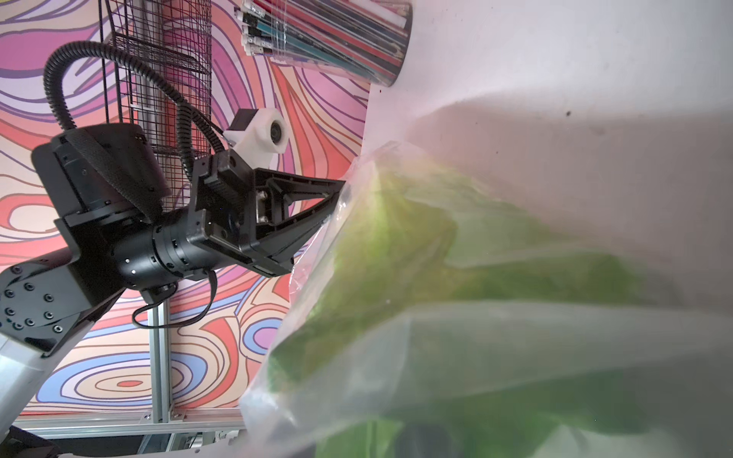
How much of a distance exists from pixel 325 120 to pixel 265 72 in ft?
0.432

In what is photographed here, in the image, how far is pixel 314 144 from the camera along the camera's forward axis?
514 millimetres

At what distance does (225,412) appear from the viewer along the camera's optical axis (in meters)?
0.616

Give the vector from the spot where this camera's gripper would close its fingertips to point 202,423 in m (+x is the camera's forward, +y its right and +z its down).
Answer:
(0.493, -0.349, 0.369)

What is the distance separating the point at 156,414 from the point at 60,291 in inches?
21.53

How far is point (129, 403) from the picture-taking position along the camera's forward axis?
0.578 m

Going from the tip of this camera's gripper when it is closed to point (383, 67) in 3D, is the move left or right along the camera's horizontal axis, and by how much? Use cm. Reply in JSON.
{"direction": "right", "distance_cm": 3.5}

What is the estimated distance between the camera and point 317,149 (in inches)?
20.37

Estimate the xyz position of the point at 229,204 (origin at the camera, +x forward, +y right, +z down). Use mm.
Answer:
(204, -99, -18)

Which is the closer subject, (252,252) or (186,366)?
(252,252)

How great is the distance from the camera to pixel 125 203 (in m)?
0.202

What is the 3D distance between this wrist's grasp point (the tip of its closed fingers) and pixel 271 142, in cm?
21.6

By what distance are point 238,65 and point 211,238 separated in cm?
41.4

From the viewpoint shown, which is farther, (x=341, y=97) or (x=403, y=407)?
(x=341, y=97)

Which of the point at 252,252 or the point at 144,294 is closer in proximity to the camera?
the point at 252,252

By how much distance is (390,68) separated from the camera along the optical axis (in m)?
0.306

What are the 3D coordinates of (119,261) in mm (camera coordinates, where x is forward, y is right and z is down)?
(215, -196, 26)

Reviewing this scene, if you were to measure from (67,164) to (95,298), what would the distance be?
98 millimetres

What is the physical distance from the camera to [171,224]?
0.683 feet

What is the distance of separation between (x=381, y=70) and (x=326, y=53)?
6.7 centimetres

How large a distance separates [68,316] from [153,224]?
3.45 inches

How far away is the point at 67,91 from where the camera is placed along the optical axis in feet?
1.400

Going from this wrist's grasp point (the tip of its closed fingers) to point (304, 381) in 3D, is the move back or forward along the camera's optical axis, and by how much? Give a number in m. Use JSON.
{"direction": "back", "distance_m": 0.044}

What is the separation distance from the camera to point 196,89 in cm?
45.0

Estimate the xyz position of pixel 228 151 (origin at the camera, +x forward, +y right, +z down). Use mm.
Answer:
(193, -94, -54)

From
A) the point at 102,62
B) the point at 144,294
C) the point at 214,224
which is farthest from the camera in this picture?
the point at 102,62

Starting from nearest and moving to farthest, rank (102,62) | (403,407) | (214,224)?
1. (403,407)
2. (214,224)
3. (102,62)
